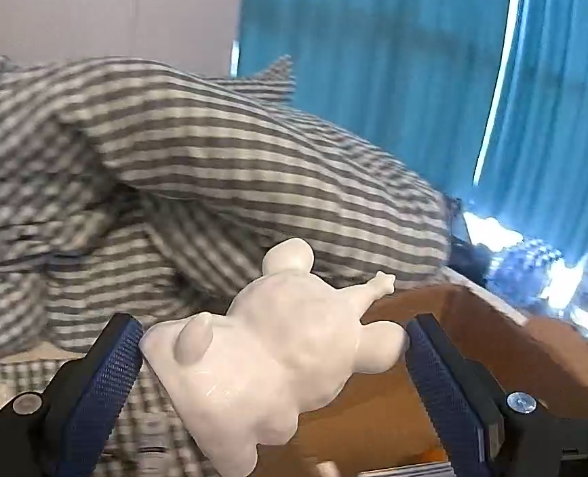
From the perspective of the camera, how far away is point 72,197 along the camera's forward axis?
0.409m

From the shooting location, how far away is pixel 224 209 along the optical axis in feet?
1.271

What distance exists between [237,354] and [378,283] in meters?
0.052

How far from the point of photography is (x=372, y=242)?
392 millimetres

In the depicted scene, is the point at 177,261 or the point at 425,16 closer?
the point at 177,261

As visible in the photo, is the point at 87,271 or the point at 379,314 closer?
the point at 379,314

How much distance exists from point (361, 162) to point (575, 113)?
1968 millimetres

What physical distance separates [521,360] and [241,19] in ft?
4.345

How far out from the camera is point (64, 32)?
985mm

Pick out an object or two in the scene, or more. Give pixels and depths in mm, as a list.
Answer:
- small tube (153, 458): 356 mm
- white animal figurine (282, 370): 107 mm
- open cardboard box (506, 356): 377 mm

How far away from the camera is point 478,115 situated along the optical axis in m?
2.102

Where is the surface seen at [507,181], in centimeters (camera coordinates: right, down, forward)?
(124.7, -31.4, 220.0)

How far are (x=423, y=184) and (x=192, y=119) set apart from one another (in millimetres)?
303

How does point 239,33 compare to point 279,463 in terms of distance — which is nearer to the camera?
point 279,463

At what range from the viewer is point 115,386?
0.092m

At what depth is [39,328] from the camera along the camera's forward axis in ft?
1.462

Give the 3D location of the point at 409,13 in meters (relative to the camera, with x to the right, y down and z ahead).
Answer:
(0.520, -0.979, 1.601)

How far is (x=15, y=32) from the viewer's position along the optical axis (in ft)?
2.976
